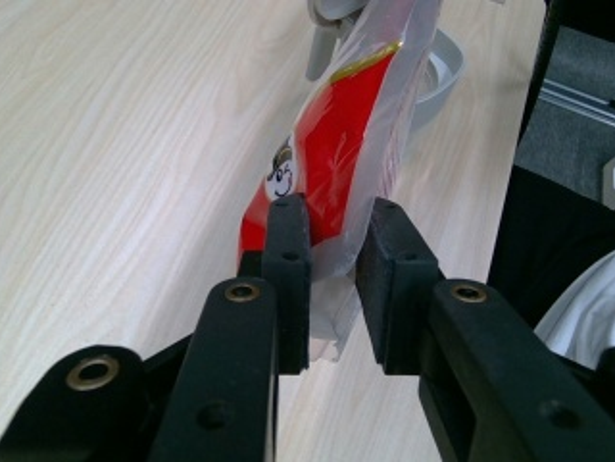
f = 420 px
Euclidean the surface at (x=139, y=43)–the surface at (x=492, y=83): 34.3 cm.
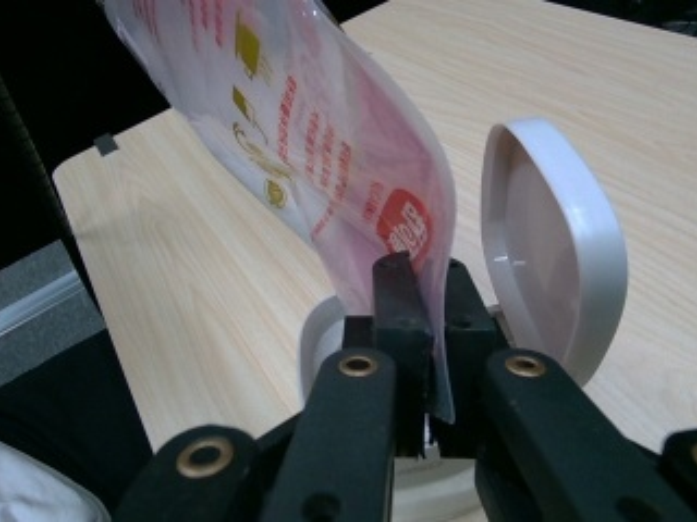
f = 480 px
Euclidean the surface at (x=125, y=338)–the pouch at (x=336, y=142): 29.6 cm.
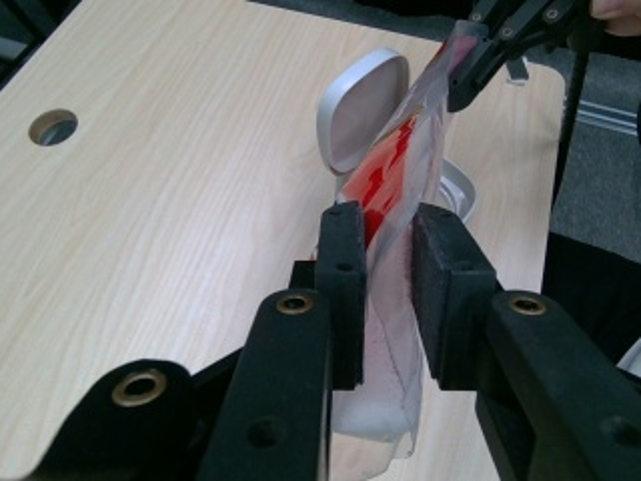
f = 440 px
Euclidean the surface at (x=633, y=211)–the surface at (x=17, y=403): 126.8 cm.
